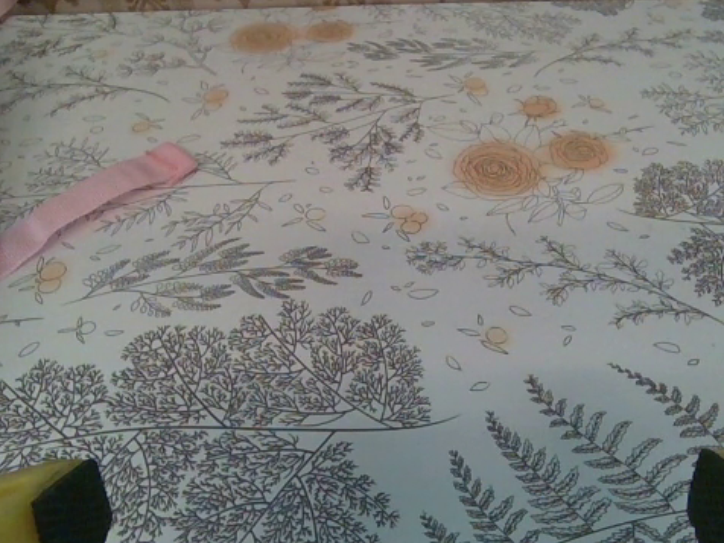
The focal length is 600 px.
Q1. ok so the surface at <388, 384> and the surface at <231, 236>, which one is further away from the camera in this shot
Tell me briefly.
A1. The surface at <231, 236> is more distant.

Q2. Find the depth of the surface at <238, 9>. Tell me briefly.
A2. Roughly 15.3 in from the viewpoint.

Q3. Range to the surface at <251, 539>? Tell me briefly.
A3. Depth: 6.7 in.

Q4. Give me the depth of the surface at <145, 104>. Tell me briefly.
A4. Around 12.6 in.

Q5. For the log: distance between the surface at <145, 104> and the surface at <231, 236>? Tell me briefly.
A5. Estimated: 4.7 in.

